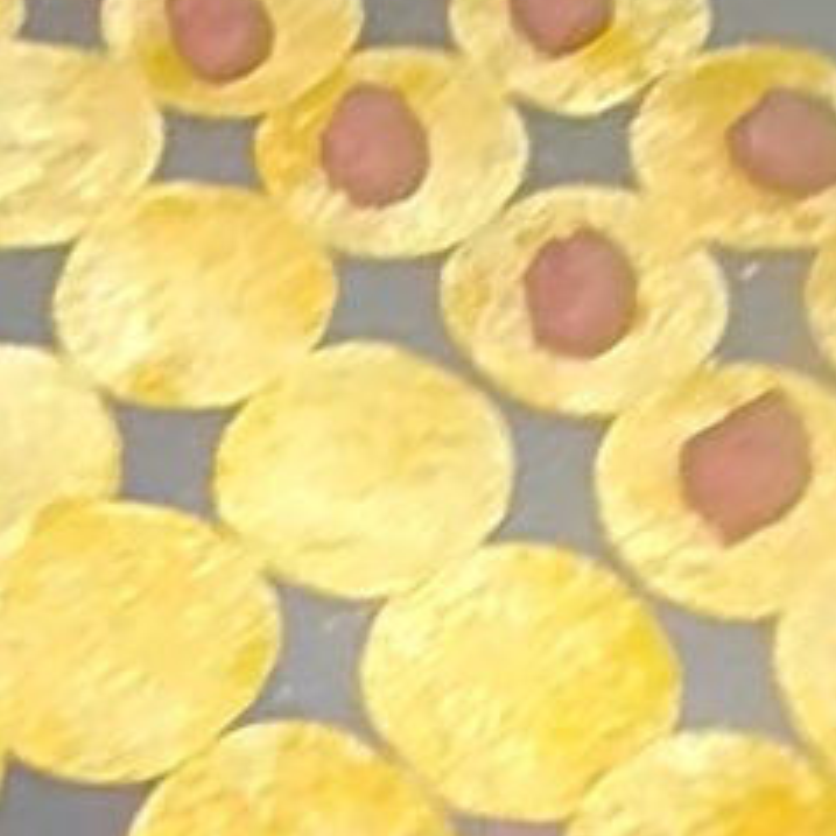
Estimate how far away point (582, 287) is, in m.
0.631
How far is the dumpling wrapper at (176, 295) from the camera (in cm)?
65.5
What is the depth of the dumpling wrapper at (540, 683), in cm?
58.6
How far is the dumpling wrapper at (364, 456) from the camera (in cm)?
61.9
